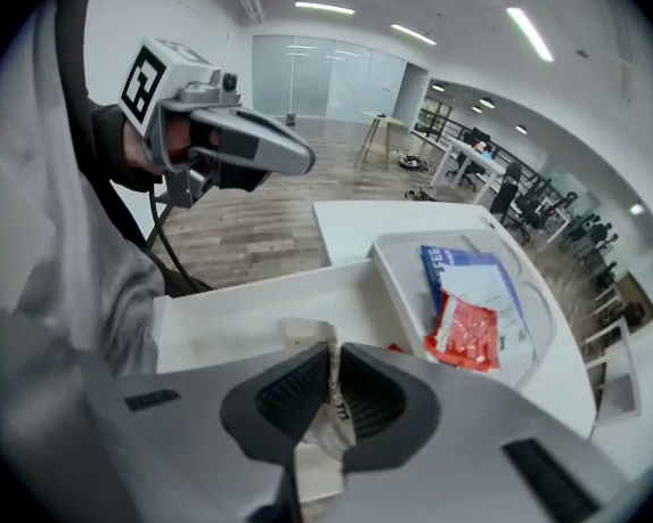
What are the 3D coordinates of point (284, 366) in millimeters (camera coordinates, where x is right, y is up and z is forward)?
(-21, -52, 78)

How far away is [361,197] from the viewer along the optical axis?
1.75 m

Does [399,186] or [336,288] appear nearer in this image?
[336,288]

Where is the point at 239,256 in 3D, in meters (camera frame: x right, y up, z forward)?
(-0.608, 0.030, 1.145)

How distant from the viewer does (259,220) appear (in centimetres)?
137.4

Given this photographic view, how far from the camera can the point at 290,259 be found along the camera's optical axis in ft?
3.88

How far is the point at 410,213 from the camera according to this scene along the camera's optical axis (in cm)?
35.0

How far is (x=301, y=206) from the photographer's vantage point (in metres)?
1.54

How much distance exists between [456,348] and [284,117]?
5.50m

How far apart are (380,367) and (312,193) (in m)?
1.79

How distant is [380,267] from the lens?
149 mm

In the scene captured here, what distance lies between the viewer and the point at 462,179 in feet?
8.55

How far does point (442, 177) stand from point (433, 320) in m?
3.41

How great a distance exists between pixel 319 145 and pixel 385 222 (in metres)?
2.98

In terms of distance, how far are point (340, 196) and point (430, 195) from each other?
4.250ft

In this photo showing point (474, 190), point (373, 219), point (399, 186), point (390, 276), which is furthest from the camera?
point (474, 190)

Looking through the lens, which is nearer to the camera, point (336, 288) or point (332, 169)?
point (336, 288)

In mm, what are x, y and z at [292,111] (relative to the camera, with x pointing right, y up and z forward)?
(-998, 4093, 3759)

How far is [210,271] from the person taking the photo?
105.3 centimetres

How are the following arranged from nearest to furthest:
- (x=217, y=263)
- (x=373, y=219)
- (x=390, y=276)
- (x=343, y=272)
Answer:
(x=390, y=276) → (x=343, y=272) → (x=373, y=219) → (x=217, y=263)

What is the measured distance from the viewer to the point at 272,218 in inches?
55.51

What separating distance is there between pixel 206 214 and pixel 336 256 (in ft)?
5.30

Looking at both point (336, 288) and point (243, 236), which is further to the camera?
point (243, 236)
